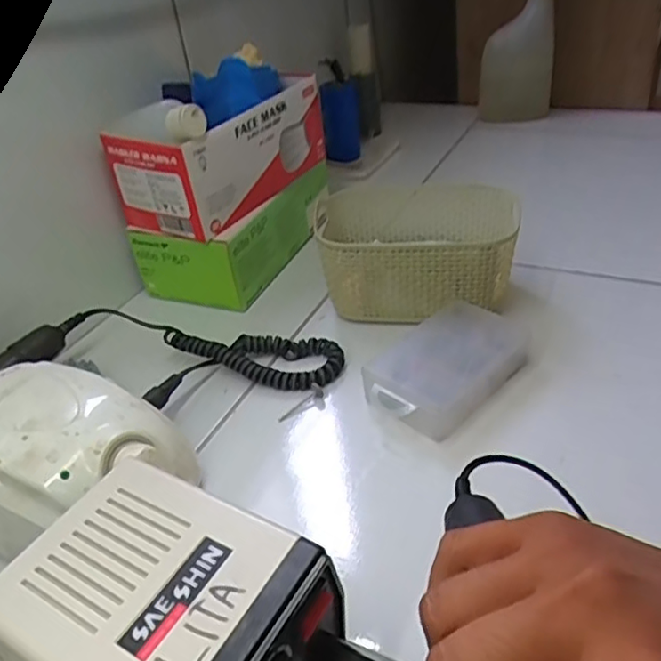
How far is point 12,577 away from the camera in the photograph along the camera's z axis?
26.4cm

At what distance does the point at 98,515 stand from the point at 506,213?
0.41m

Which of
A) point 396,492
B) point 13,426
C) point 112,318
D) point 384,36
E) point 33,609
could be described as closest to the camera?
point 33,609

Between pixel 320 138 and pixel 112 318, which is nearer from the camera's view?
pixel 112 318

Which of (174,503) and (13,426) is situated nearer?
(174,503)

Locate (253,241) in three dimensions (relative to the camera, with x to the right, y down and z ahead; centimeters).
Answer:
(-7.1, -8.2, 56.5)

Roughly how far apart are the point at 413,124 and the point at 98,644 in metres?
1.03

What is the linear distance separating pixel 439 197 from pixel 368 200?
67 millimetres

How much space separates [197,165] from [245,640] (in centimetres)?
37.0

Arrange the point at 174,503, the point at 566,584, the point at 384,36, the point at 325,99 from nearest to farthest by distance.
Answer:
the point at 566,584 → the point at 174,503 → the point at 325,99 → the point at 384,36

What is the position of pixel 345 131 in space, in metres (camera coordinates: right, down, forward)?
(0.021, -0.273, 0.835)

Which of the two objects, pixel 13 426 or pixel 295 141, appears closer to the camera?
pixel 13 426

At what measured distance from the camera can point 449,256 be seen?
475 mm

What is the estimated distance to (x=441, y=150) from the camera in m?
1.14

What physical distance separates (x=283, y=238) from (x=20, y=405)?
32.1 cm

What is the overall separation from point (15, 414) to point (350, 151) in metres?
0.62

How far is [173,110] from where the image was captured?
0.47m

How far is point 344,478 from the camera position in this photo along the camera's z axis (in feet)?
1.45

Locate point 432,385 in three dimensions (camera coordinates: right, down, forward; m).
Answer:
(0.072, 0.039, 0.429)

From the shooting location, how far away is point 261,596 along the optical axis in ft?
0.81

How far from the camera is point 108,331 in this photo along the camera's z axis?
513mm

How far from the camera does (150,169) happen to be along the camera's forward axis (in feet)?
1.65

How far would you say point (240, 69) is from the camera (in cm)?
56.1
